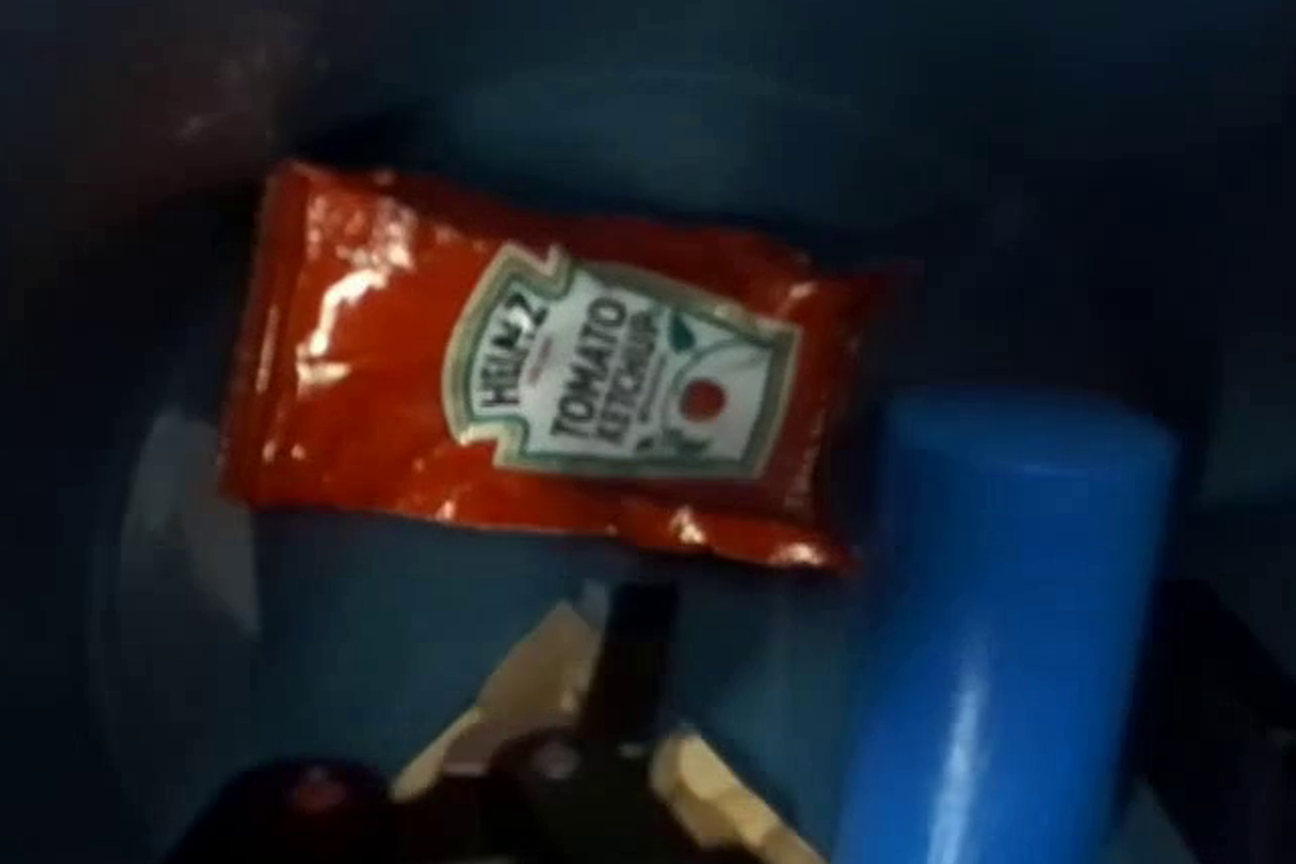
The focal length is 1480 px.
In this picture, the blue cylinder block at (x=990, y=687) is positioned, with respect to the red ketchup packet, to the right.
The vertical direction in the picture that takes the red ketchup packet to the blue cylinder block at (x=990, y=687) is down.
